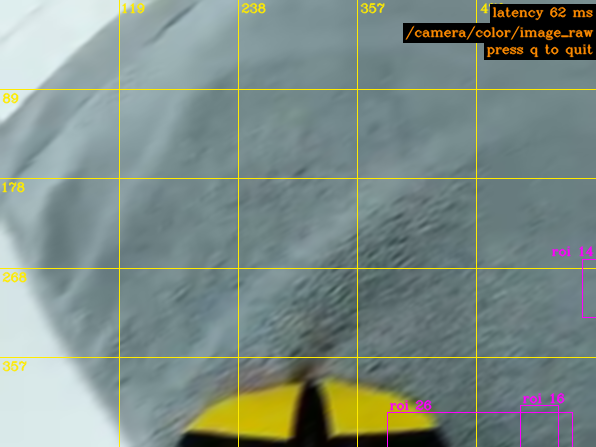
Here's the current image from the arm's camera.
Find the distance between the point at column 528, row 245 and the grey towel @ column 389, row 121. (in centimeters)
7
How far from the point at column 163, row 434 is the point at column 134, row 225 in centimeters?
8
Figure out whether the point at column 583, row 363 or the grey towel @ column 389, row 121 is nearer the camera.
point at column 583, row 363
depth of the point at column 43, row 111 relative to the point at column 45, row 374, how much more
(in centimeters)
9
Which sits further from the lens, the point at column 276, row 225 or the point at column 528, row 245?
point at column 276, row 225
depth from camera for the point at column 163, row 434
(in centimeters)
13
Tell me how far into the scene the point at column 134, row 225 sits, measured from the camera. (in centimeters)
17
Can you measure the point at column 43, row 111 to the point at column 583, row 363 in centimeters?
28
